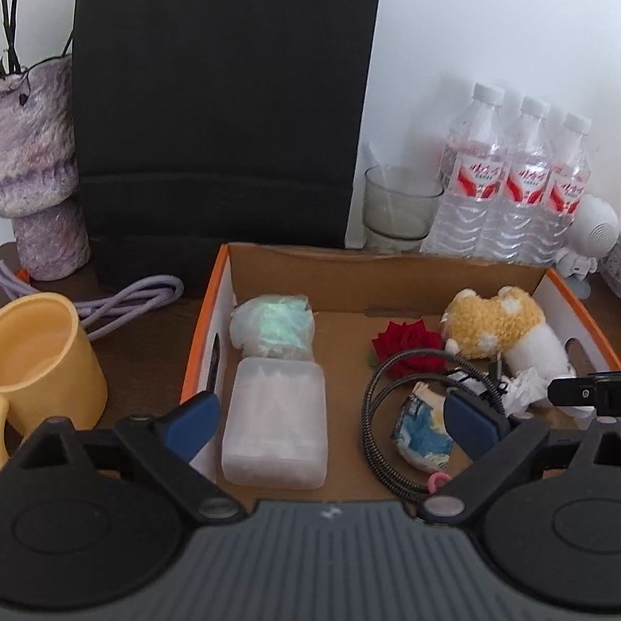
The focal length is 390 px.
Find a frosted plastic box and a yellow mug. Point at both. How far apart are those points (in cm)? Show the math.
Frosted plastic box: at (276, 422), depth ~ 23.2 cm
Yellow mug: at (58, 380), depth ~ 20.1 cm
Difference across the image ~ 14.5 cm
Depth difference = 23.2 - 20.1 = 3.1 cm
Total distance = sqrt(difference across the image**2 + depth difference**2) = sqrt(14.5**2 + 3.1**2) = 14.8 cm
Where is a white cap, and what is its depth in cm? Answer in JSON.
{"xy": [491, 96], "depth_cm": 33.3}
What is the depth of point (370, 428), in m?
0.28
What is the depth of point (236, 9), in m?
0.22
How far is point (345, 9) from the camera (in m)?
0.22
